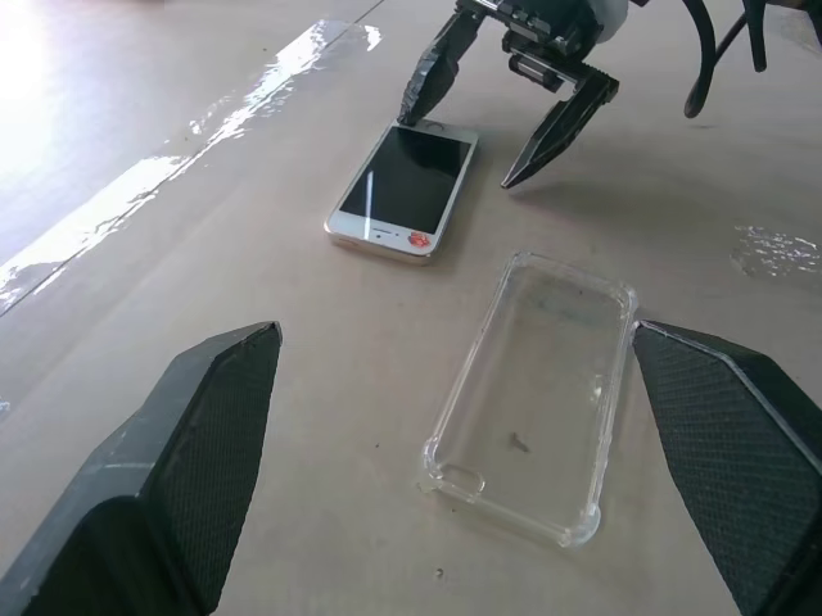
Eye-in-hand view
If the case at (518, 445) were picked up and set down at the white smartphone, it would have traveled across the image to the left.
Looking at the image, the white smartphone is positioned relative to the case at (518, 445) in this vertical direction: up.
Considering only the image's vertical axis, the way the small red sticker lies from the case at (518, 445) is up.
